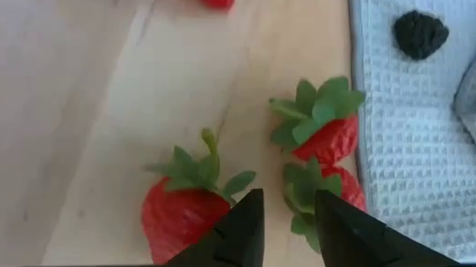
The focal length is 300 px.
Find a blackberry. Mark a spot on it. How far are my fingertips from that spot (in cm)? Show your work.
Where the fingertips would meet: at (298, 200), depth ≈ 10.9 cm
Blackberry: at (420, 33), depth ≈ 15.4 cm
Ahead = object depth - fingertip depth = 15.4 - 10.9 = 4.5 cm
Right of the fingertips ≈ 6.8 cm
Down from the fingertips ≈ -8.0 cm
Total distance = sqrt(ahead^2 + right^2 + down^2) = sqrt(4.5^2 + 6.8^2 + (-8.0)^2) = 11.4 cm
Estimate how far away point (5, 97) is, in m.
0.10
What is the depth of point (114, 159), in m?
0.11
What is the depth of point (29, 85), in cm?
10.0
